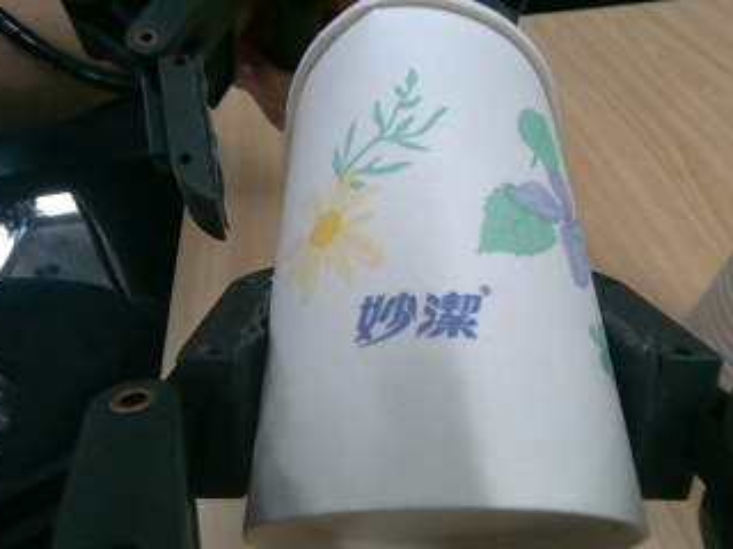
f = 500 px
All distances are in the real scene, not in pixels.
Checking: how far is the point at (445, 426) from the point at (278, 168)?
31.3cm
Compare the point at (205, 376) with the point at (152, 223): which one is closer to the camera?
The point at (205, 376)
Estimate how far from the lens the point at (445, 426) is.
5.1cm
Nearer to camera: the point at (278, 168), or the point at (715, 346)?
The point at (715, 346)
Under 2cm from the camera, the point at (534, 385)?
No
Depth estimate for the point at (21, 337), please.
31.3cm
